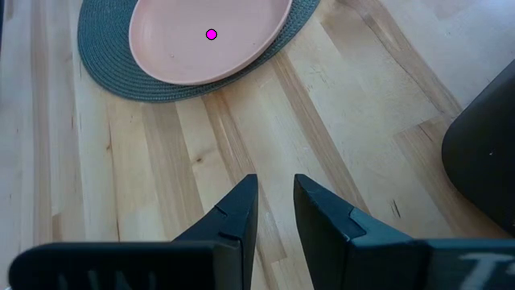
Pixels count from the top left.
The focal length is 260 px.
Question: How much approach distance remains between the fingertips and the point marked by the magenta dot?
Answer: Roughly 21.5 cm

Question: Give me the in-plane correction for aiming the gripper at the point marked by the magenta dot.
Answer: Left by 6.2 cm and up by 6.9 cm

